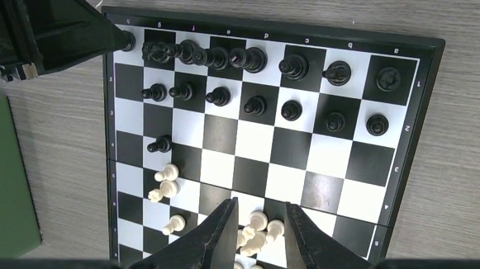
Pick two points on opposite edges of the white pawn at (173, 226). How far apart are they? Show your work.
Actual span ≈ 2.2 cm
Opposite edges: (165, 235), (182, 218)
Span in the image = sqrt((182 - 165)^2 + (235 - 218)^2) = 24 px
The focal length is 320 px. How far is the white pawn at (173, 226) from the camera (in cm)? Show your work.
Distance from the camera = focal length * actual span / span in the image = 320 * 2.2 / 24 = 29.3 cm
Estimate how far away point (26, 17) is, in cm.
18.2
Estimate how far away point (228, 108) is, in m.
0.271
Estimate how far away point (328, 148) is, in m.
0.255
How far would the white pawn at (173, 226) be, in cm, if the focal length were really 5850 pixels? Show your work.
Distance from the camera = focal length * actual span / span in the image = 5850 * 2.2 / 24 = 536.3 cm
